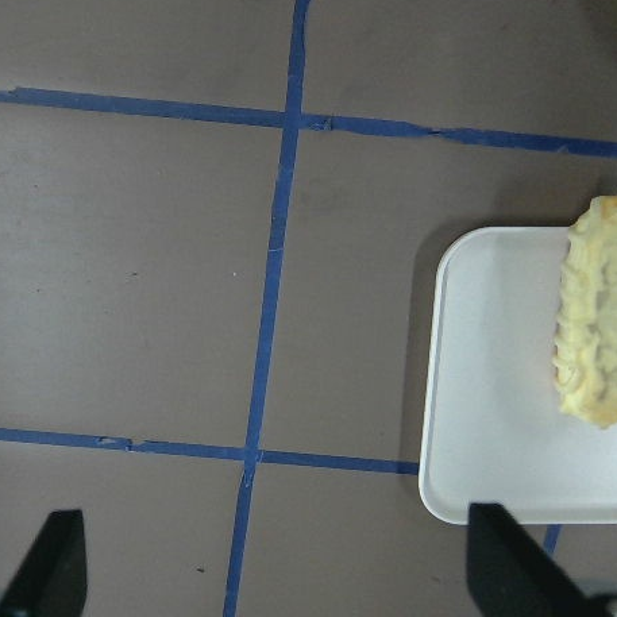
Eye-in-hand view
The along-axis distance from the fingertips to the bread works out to 23.3 centimetres.
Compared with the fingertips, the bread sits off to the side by 22.4 centimetres to the right.
